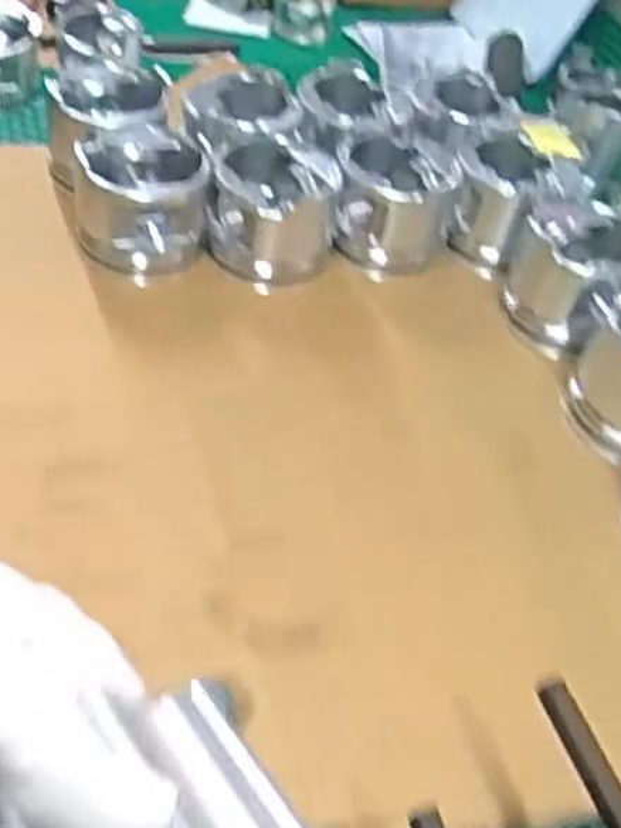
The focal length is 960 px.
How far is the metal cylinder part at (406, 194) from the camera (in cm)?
74.5
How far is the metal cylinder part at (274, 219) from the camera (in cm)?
71.6
